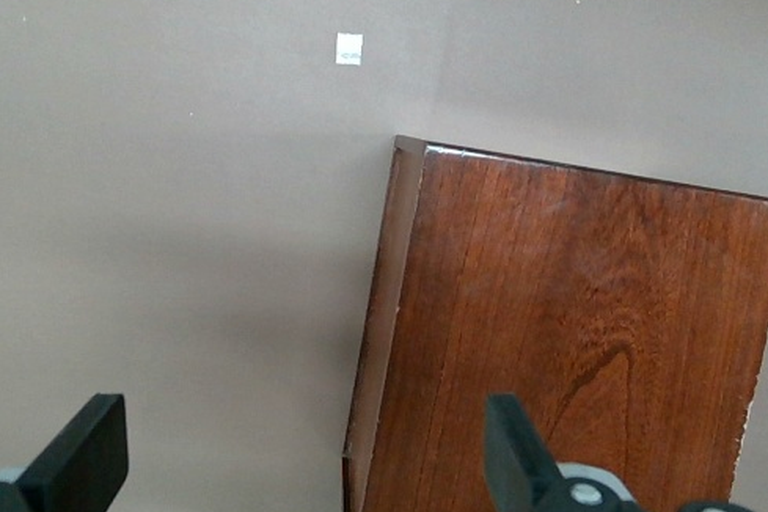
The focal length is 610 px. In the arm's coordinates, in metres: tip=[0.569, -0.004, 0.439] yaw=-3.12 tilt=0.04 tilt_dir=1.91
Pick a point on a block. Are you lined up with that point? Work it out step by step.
Block: at (607, 296)
Spot straight below the gripper: (329, 192)
Offset right in the image: about 0.189 m
Offset up in the image: about -0.047 m
Image right, in the arm's axes = (cos(yaw), sin(yaw)) = (cos(-3.12), sin(-3.12)) = (-1.000, -0.022)
Image up, in the arm's axes = (-sin(yaw), cos(yaw)) = (0.022, -1.000)
Move = offset right * image right + offset up * image up = 0.189 * (-1.000, -0.022) + (-0.047) * (0.022, -1.000) = (-0.190, 0.043) m
Target = tip + move = (0.569, -0.004) + (-0.190, 0.043) = (0.379, 0.039) m
Length of the move = sqrt((-0.190)^2 + 0.043^2) = 0.195 m
Lined up (within 0.02 m)? 0.195 >= 0.02, so no
